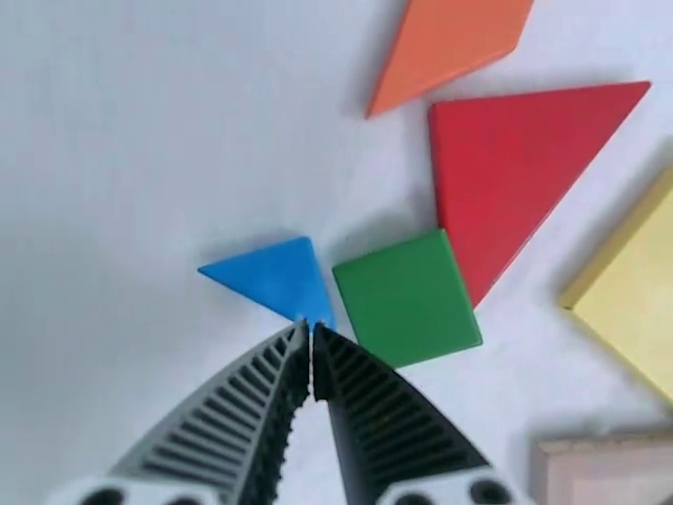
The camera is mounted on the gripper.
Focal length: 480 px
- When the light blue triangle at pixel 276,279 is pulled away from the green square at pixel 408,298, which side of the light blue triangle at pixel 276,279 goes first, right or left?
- left
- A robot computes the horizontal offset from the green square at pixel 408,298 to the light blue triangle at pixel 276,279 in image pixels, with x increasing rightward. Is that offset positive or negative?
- negative
